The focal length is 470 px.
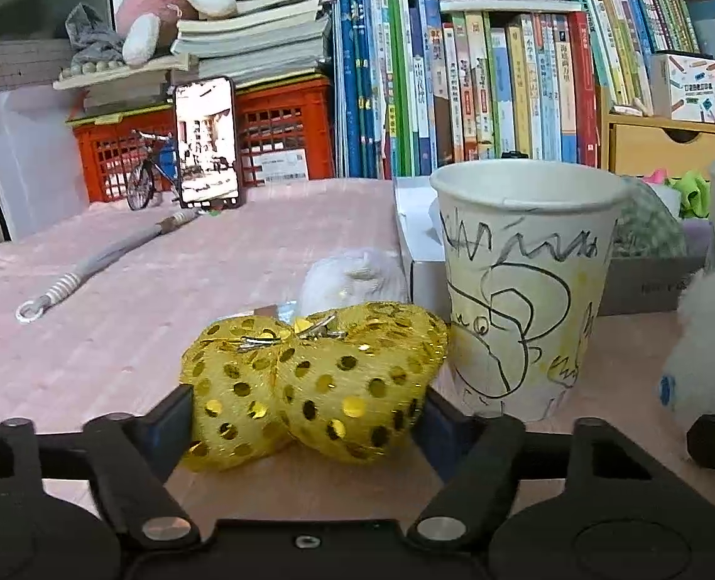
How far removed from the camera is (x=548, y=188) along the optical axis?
0.18 m

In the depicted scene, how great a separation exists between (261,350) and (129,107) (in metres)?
0.56

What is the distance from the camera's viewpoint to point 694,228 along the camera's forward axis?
25.9 centimetres

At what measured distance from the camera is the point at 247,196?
55.6 centimetres

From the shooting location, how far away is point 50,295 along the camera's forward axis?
0.30m

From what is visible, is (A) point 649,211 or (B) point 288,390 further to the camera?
(A) point 649,211

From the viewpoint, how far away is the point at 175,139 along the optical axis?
1.692 ft

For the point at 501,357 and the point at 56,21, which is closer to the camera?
the point at 501,357

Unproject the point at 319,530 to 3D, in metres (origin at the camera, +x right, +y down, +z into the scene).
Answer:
(-0.005, 0.034, 0.061)

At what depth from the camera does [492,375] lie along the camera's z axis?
16.8 centimetres

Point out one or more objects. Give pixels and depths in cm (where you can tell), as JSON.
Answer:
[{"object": "orange crate", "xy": [285, 135], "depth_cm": 56.4}, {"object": "grey cord", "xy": [97, 260]}, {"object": "stand", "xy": [208, 142], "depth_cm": 51.6}]

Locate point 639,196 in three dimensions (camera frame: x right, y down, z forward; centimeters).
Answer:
(15.1, -4.7, 21.3)

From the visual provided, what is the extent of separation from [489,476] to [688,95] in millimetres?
696

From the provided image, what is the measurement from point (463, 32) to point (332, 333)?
0.55 m

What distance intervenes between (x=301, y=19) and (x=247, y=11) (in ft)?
0.27

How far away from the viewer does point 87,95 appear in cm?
56.2

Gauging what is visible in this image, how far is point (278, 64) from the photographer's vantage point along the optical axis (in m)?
0.51

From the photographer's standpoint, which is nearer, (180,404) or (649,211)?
(180,404)
